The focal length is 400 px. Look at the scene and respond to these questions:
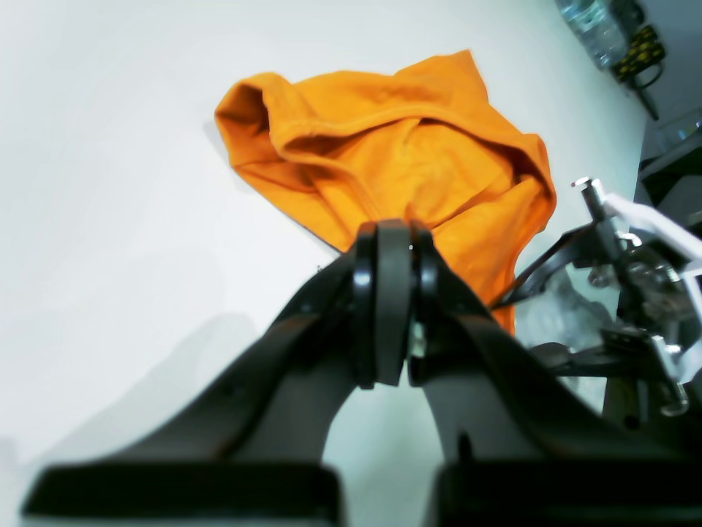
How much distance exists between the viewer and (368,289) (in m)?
0.091

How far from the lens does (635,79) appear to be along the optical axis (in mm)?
894

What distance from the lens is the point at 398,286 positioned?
0.090 metres

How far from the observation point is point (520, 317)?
1.096 ft

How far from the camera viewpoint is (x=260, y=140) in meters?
0.237

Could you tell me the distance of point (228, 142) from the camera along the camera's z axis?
22.9 centimetres

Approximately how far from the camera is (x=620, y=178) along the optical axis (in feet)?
2.019

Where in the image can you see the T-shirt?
[386, 154]
